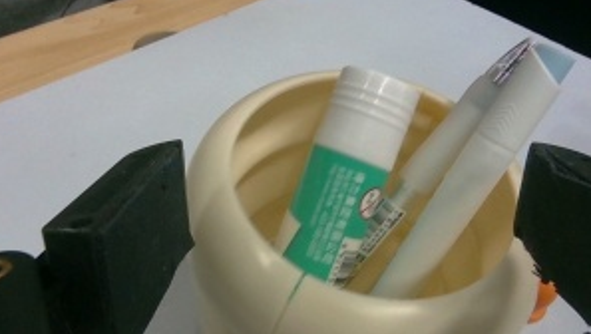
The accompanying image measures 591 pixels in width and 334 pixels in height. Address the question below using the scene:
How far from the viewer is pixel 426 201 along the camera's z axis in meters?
0.13

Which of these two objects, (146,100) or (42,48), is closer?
(146,100)

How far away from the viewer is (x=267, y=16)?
34.8 cm

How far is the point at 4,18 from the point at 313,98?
1565mm

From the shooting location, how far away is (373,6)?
1.241ft

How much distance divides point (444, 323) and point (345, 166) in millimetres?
48

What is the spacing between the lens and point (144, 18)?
0.36m

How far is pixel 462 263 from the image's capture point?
5.93 inches

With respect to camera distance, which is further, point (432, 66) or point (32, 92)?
point (432, 66)

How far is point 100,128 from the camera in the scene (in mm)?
249

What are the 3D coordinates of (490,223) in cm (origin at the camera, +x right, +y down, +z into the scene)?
(6.0, 1.7, 13.1)

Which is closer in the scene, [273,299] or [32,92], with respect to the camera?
[273,299]

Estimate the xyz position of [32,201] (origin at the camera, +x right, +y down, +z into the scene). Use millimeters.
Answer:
(-127, 17, 213)

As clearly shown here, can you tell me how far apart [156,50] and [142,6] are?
99 millimetres

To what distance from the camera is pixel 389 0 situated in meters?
0.39

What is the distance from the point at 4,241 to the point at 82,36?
0.20 m

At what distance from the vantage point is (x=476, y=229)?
0.14 metres

